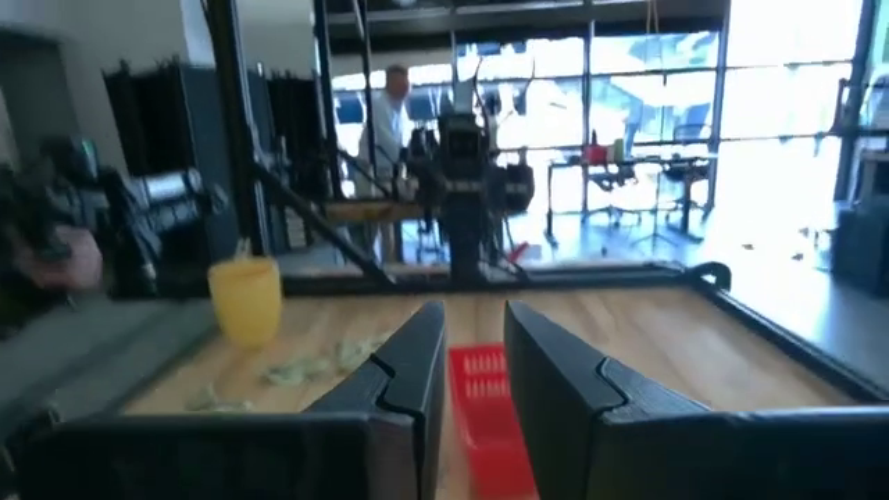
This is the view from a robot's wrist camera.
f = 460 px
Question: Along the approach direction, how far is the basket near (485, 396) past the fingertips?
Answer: approx. 26.9 cm

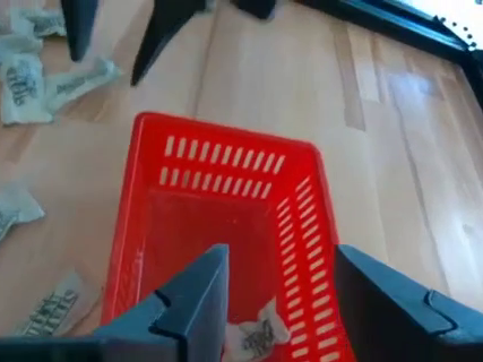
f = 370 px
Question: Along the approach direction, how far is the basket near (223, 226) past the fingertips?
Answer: approx. 12.4 cm

